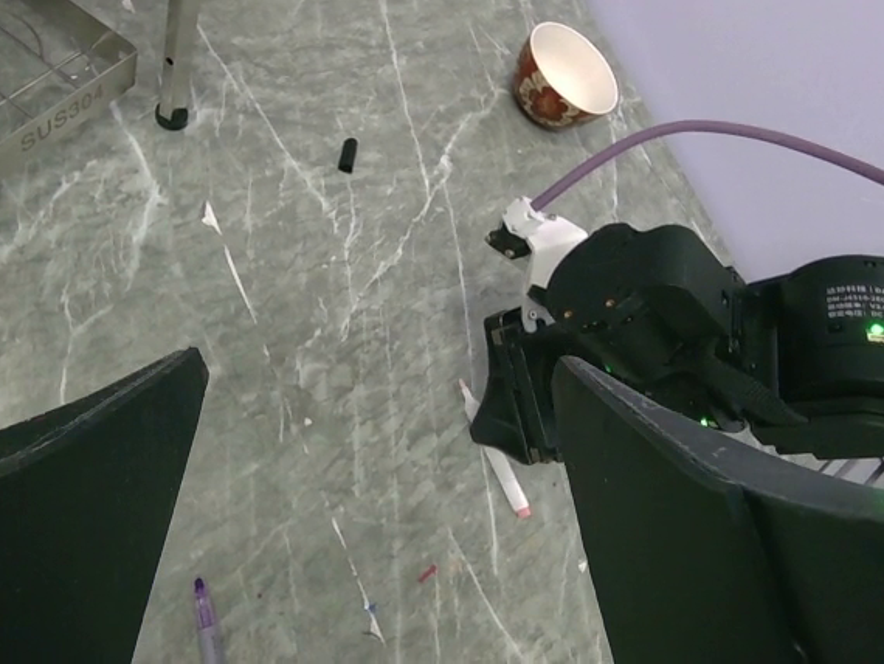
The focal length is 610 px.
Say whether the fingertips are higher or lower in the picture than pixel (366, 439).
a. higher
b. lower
a. higher

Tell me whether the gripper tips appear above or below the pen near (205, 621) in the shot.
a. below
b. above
b. above

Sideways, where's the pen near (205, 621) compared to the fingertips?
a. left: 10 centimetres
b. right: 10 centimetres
a. left: 10 centimetres

